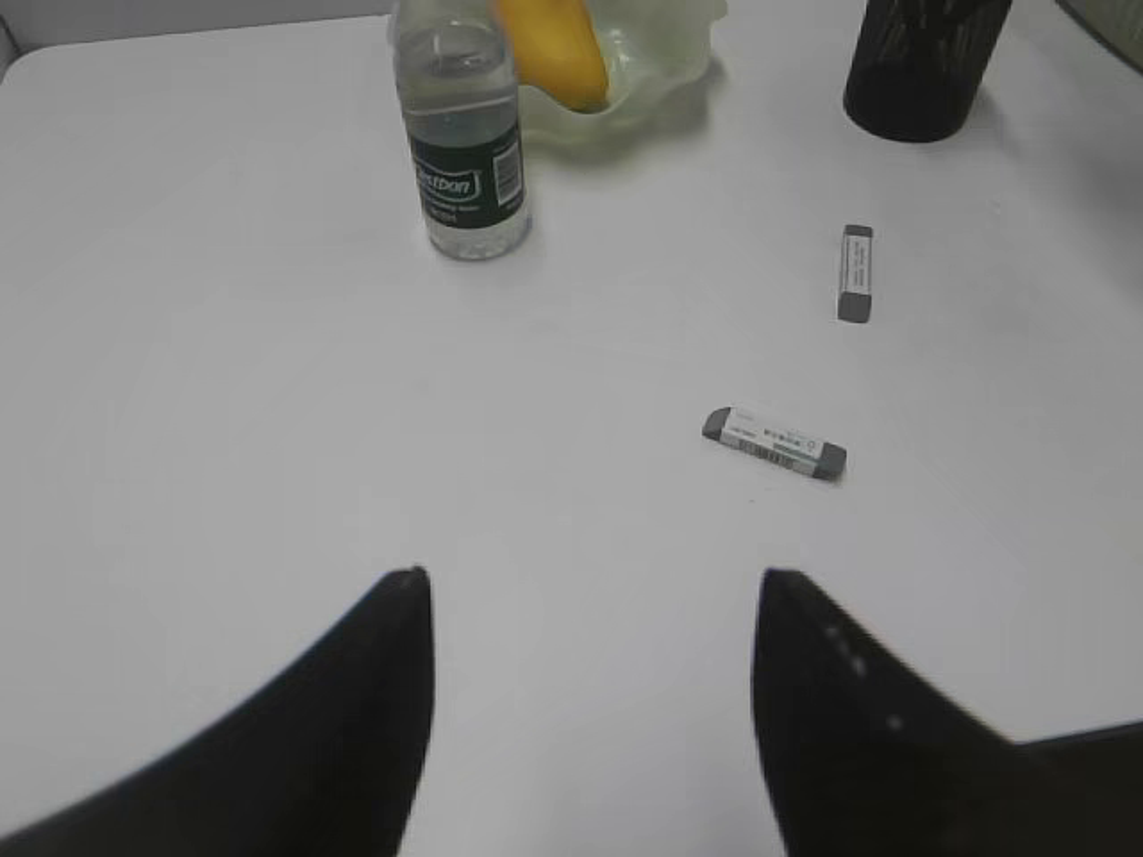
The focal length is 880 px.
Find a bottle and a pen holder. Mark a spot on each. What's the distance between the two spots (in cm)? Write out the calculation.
Bottle: at (454, 70), depth ≈ 41.1 cm
Pen holder: at (922, 52), depth ≈ 51.3 cm
Offset across the image ≈ 26.2 cm
Depth offset = 51.3 - 41.1 = 10.2 cm
Total distance = √(offset across the image² + depth offset²) = √(26.2² + 10.2²) = 28.1 cm
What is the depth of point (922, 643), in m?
0.352
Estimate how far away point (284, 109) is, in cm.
58.3
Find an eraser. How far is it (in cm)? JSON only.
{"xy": [854, 295], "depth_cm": 45.7}
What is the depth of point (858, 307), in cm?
45.8
